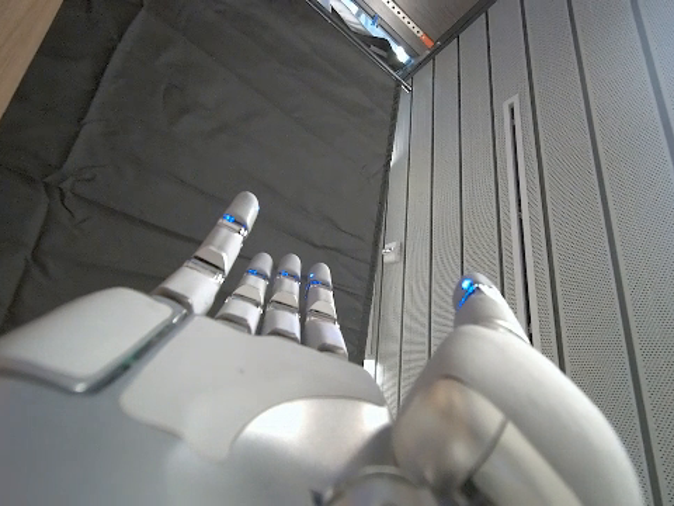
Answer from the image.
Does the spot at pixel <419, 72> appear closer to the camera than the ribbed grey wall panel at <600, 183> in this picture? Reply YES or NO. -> NO
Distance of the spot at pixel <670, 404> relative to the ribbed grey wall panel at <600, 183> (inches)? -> 27.6 in
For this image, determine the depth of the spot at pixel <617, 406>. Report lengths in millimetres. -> 970 mm
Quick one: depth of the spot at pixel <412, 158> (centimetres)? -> 204.3 cm
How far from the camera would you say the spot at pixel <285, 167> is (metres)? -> 0.847 m
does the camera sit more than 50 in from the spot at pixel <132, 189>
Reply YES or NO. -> NO
